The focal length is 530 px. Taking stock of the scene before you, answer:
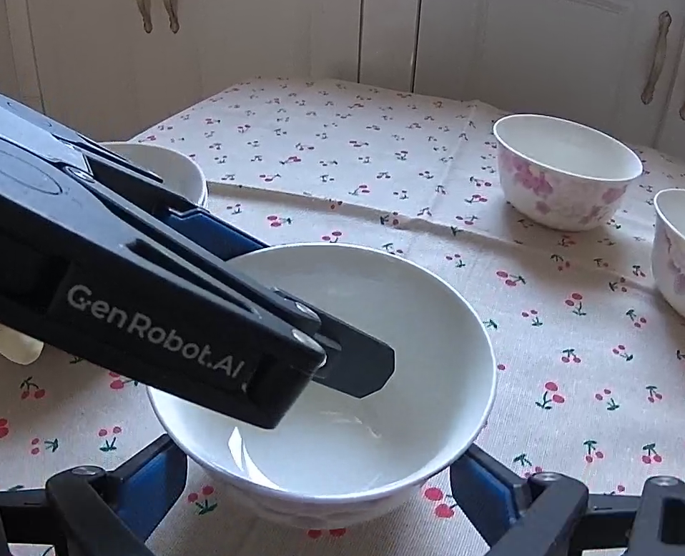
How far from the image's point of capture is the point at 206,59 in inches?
33.91

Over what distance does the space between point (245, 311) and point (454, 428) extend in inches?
3.09

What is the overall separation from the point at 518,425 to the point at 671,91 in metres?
0.659

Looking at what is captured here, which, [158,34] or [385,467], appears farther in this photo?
[158,34]

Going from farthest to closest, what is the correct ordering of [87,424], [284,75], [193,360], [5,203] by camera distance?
[284,75], [87,424], [193,360], [5,203]

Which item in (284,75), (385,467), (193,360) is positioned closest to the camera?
(193,360)

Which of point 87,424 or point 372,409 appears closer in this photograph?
point 372,409

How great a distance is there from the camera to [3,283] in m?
0.066

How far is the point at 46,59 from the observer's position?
96.4 centimetres

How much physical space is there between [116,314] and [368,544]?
133 mm

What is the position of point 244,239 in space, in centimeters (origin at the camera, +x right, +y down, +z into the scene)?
(-3.5, -1.4, 18.7)

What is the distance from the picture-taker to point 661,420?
0.699 ft

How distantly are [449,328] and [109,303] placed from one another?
0.115 metres

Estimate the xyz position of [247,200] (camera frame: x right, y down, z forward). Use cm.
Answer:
(-6.6, -5.5, 36.8)

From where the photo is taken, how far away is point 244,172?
406 millimetres

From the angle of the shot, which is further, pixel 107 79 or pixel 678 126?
pixel 107 79

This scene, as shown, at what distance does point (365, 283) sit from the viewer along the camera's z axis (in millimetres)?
184

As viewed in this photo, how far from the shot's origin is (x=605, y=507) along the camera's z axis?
0.086 metres

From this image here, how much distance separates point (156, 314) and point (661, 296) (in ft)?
1.023

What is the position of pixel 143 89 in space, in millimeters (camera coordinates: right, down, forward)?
(-380, -372, 938)

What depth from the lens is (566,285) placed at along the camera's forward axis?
297 mm

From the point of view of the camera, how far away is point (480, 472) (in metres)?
0.115
